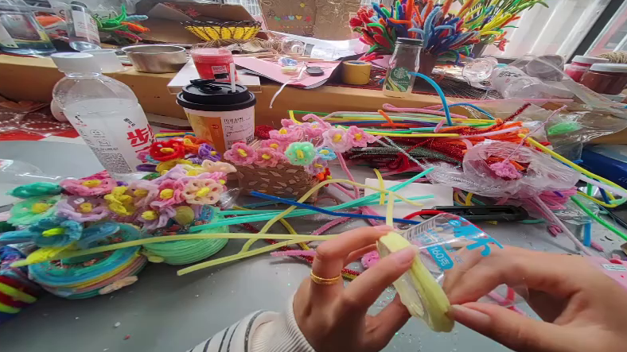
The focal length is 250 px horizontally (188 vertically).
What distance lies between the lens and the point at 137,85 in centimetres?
60.9

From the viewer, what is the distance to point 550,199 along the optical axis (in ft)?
1.082

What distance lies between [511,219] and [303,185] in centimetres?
30.3

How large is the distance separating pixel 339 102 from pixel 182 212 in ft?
1.103

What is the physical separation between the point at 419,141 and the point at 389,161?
0.077 meters

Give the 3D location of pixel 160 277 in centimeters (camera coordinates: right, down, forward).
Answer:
(-14.3, 12.7, 28.9)

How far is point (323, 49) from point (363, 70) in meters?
0.306

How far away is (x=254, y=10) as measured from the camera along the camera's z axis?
0.867 meters

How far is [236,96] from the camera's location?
31.3cm

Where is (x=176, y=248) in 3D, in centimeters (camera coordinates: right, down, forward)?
(-12.5, 8.7, 27.4)

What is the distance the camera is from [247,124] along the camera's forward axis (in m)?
0.347

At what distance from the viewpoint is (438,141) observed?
0.381 metres

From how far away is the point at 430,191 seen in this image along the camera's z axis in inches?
14.75

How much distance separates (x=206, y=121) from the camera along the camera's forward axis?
322mm

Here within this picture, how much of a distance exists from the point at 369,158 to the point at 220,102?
28.2 centimetres

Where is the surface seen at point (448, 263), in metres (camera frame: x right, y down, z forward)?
(0.070, 0.060, 0.129)

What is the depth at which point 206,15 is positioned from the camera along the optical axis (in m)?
0.732

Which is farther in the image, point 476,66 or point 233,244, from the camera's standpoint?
point 476,66

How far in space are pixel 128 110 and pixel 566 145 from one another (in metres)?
0.667
